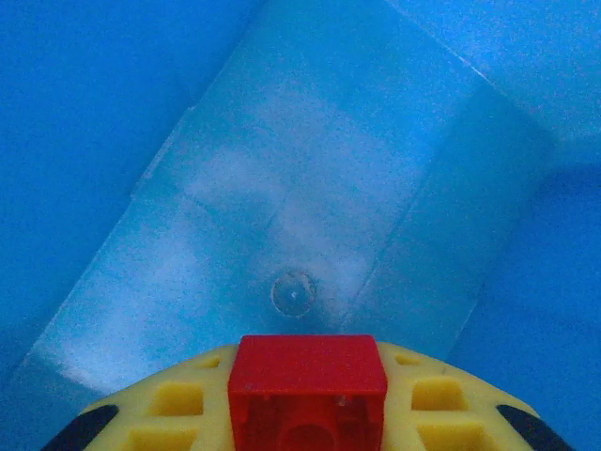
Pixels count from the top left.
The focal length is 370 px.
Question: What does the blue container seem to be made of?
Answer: It seems to be made of plastic.

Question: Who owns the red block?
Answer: The photo can't tell

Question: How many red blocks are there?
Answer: One

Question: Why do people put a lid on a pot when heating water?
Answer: A lid keeps the heat in, so the water boils sooner.

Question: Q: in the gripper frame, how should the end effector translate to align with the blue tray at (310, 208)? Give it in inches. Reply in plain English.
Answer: Shift 0.1 inches right and 0.9 inches up.

